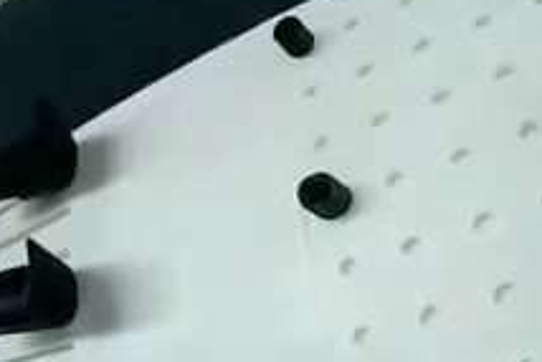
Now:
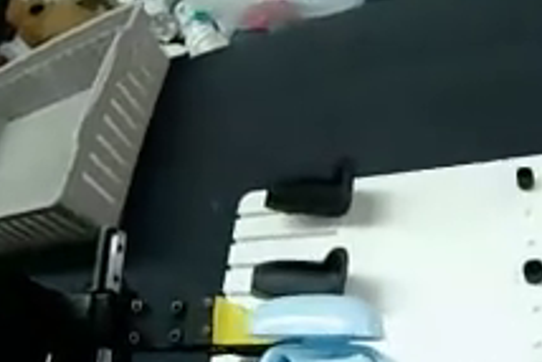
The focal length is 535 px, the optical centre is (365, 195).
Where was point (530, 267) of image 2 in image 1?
[312, 188]
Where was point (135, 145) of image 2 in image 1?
out of view
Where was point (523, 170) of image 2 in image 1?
[284, 26]
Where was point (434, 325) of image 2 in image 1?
[194, 325]
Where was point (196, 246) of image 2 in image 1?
out of view
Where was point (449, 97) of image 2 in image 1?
out of view
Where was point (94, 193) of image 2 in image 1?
out of view
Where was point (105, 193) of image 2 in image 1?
out of view
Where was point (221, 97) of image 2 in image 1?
out of view
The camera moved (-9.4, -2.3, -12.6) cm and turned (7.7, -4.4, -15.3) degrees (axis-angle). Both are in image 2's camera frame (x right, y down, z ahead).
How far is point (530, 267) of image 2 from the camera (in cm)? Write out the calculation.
Same point in image 1: (312, 188)
Lens distortion: too large to triangulate
Depth by eye ≈ 27.8 cm
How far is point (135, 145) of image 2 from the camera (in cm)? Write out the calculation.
Same point in image 1: out of view, so can't triangulate
Depth by eye ≈ 46.9 cm
